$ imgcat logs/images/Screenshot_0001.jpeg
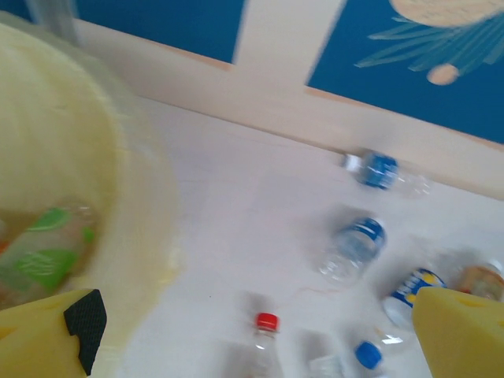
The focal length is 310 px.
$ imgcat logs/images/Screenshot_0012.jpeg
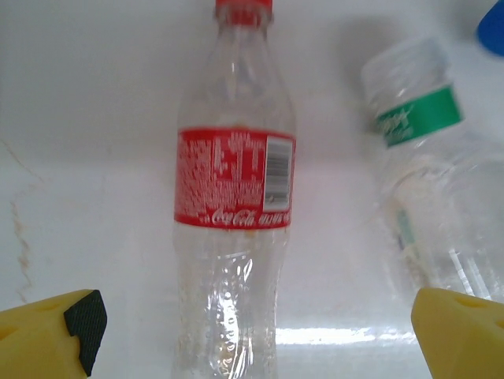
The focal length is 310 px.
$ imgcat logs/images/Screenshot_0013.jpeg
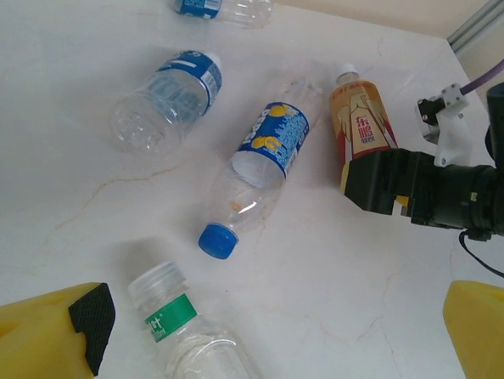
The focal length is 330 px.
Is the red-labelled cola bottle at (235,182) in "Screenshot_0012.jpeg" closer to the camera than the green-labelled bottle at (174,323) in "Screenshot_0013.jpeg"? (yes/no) yes
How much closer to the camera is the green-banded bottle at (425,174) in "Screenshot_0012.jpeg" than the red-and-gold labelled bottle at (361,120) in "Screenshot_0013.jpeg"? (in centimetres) 19.2 centimetres
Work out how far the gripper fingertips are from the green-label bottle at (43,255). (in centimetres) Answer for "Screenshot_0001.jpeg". 28.9 centimetres
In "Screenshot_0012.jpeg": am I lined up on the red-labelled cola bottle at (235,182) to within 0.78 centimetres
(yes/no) no
